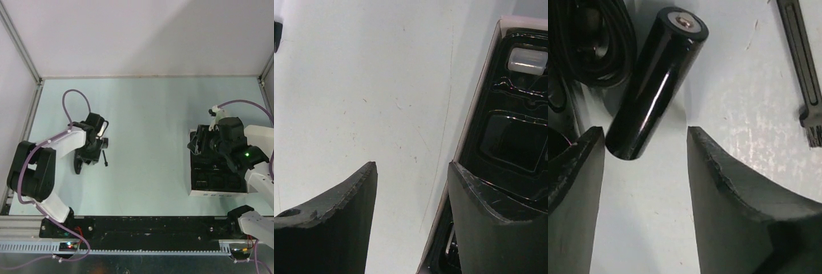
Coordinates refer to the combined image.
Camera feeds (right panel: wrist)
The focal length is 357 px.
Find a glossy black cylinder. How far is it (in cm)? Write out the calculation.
Location: (660, 79)
Endpoints: (633, 74), (674, 95)
Apparent span = sqrt((674 - 633)^2 + (95 - 74)^2) = 46 px
Physical span ≈ 1.6 cm
Distance from the camera = focal length * physical span / apparent span = 357 * 1.6 / 46 = 12.4 cm
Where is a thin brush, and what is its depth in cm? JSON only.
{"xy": [802, 59], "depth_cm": 12.6}
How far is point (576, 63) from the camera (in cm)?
12.3
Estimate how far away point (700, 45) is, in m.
0.117
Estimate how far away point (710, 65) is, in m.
0.135
